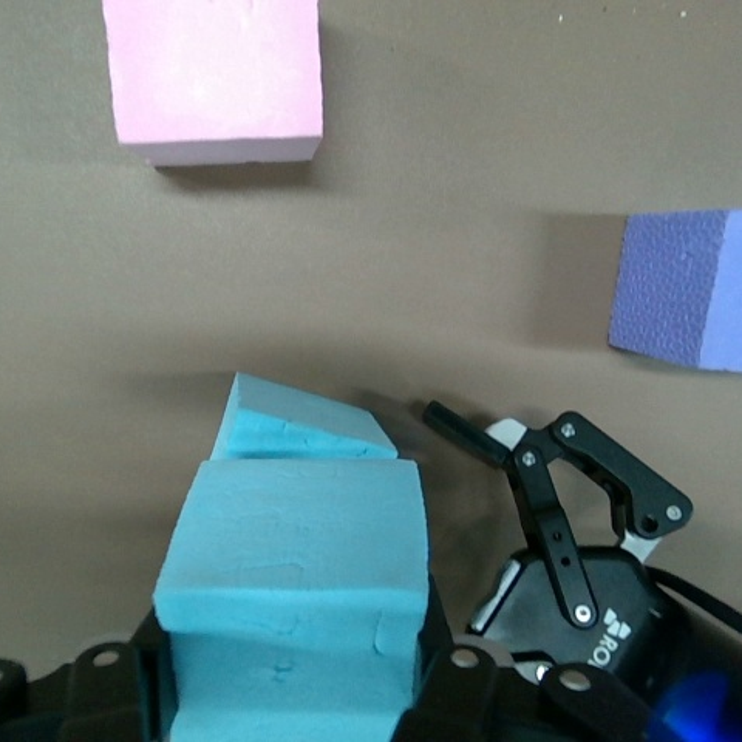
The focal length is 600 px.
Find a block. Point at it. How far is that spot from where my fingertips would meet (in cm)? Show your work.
Where the fingertips would meet: at (302, 604), depth ≈ 16.4 cm
Block: at (722, 289), depth ≈ 21.6 cm
Ahead = object depth − fingertip depth = 21.6 − 16.4 = 5.2 cm
Right of the fingertips ≈ 15.0 cm
Down from the fingertips ≈ -9.4 cm
Total distance = √(ahead² + right² + down²) = √(5.2² + 15.0² + (-9.4)²) = 18.4 cm
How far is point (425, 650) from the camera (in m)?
0.12
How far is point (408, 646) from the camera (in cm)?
12.4
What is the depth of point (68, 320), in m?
0.25
